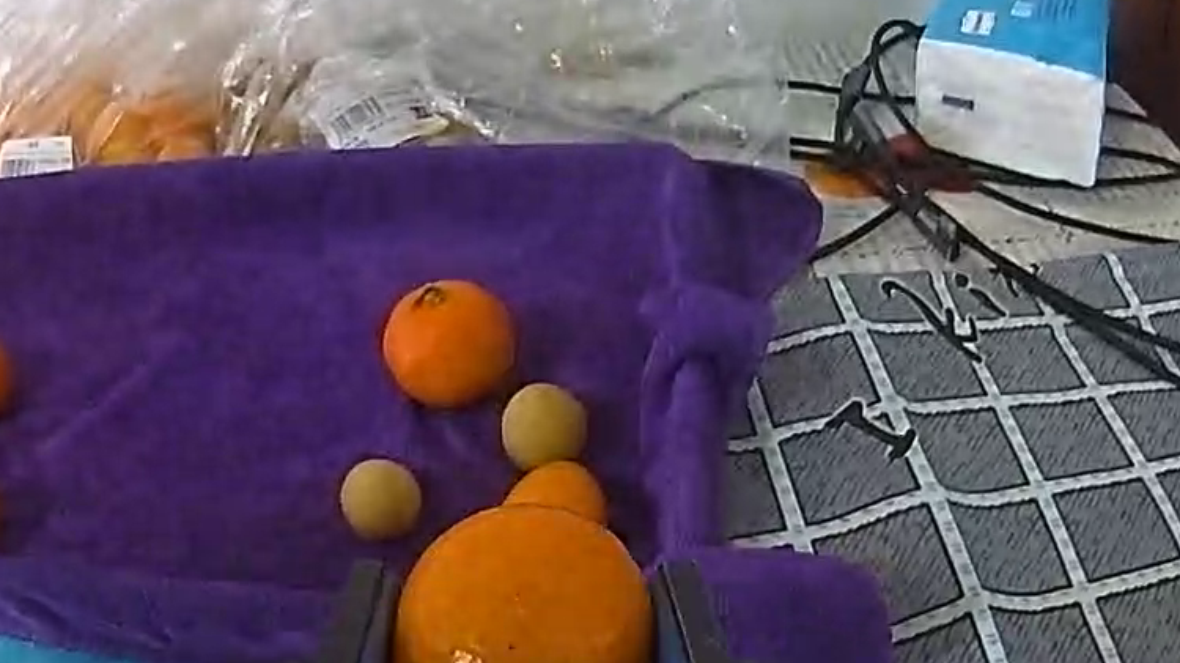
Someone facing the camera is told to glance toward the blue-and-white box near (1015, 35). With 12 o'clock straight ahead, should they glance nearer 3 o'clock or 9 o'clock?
9 o'clock

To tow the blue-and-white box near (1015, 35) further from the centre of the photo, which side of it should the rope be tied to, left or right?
Right

